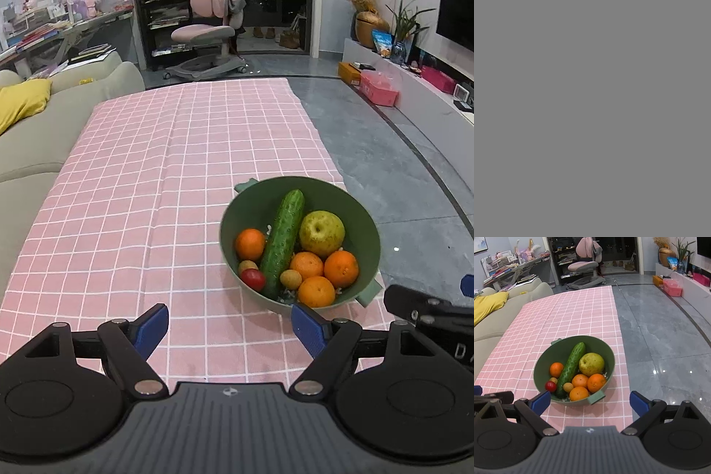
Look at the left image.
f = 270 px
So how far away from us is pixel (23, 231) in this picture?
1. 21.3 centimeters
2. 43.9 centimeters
2

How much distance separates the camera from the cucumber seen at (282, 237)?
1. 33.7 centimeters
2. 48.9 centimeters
1

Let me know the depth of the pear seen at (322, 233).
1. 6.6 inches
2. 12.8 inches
2

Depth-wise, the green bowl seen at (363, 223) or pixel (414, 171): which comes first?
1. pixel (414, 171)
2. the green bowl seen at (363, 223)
2

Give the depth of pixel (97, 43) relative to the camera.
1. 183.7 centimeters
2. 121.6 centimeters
1

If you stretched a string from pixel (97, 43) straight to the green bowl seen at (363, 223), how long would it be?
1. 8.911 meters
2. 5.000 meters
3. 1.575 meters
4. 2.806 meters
4

